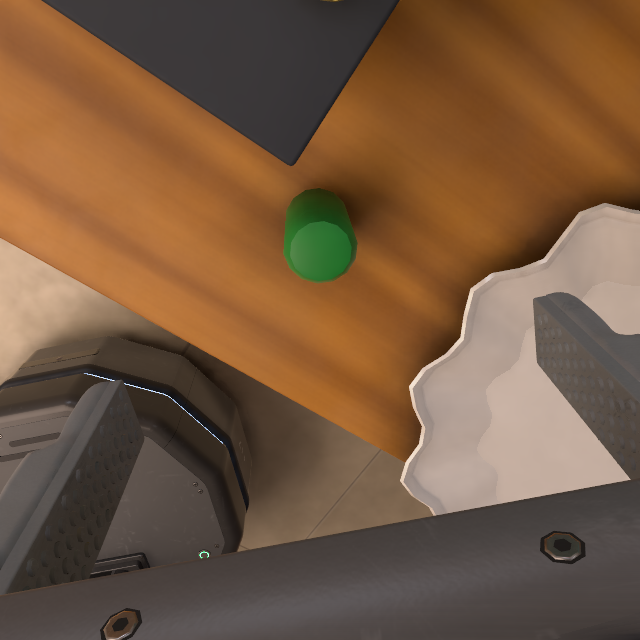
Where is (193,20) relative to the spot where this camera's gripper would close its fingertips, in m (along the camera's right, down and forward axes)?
(-0.045, -0.112, 0.035)

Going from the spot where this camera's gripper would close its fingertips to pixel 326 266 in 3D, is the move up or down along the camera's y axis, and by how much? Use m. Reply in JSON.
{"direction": "up", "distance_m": 0.036}

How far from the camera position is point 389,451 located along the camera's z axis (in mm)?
359

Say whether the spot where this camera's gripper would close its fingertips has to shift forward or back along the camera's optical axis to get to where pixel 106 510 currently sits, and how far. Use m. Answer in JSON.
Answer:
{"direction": "back", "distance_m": 0.027}

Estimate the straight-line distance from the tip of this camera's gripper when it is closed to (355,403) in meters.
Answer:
0.186

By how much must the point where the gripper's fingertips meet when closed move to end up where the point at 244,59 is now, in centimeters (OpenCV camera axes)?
(-2.9, -10.2, 4.0)

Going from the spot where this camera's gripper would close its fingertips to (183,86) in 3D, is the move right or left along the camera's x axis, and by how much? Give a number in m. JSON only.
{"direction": "left", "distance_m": 0.050}

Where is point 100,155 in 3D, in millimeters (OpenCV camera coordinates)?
(-105, -78, 286)

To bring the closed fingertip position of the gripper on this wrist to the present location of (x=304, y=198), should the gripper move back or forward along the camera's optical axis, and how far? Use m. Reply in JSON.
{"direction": "forward", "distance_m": 0.116}

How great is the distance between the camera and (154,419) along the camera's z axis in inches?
36.06

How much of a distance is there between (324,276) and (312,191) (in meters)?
0.056

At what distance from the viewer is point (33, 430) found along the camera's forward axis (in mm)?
902

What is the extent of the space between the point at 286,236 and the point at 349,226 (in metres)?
0.027

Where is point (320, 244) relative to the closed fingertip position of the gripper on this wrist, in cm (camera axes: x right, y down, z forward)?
(-0.3, -4.5, 8.6)

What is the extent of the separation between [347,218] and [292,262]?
33 millimetres

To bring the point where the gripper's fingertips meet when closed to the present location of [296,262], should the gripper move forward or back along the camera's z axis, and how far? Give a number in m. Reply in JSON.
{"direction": "forward", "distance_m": 0.089}

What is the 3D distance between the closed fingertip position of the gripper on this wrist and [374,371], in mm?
177

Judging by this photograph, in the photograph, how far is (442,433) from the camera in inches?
13.27

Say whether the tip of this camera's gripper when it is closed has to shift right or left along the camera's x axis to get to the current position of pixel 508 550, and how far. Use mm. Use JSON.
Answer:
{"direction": "right", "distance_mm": 18}

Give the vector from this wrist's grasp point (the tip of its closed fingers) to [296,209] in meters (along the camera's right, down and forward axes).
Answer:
(-0.014, -0.063, 0.106)
